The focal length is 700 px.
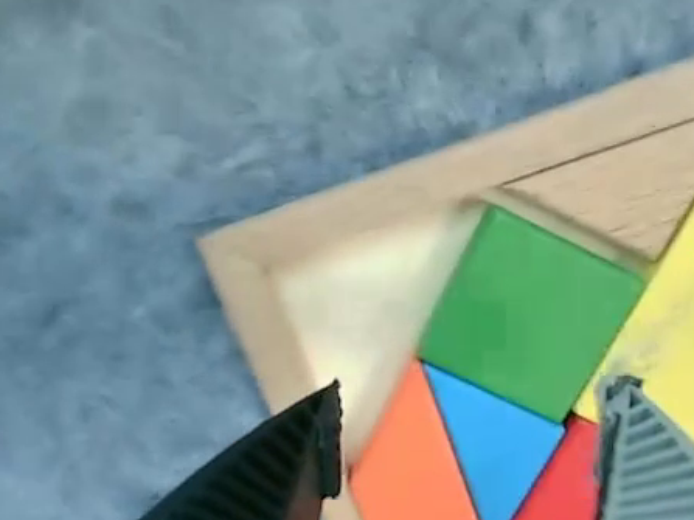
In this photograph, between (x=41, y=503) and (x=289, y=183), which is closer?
(x=289, y=183)

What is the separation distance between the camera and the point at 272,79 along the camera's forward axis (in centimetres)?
14.5

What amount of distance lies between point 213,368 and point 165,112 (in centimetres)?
5.6

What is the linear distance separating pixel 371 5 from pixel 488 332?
69mm

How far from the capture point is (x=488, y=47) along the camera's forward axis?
139 mm

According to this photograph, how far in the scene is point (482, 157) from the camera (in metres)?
0.135

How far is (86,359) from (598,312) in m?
0.113

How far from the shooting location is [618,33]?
5.37 inches

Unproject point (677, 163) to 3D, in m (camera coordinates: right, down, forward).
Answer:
(0.063, -0.018, 0.132)

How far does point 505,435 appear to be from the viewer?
148mm

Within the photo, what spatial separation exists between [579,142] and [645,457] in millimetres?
61

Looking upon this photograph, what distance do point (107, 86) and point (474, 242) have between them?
8.0 cm

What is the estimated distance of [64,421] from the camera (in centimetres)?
16.6

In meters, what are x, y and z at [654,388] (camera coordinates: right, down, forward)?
(0.064, 0.027, 0.141)

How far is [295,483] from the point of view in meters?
0.103

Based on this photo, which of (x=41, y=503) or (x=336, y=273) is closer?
(x=336, y=273)

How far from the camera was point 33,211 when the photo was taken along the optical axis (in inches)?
6.10

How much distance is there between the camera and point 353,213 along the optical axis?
5.56 inches

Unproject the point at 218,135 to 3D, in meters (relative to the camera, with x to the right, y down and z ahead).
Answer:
(-0.026, -0.025, 0.148)

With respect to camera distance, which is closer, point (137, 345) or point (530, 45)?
point (530, 45)

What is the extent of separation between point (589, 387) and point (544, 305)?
0.021 metres
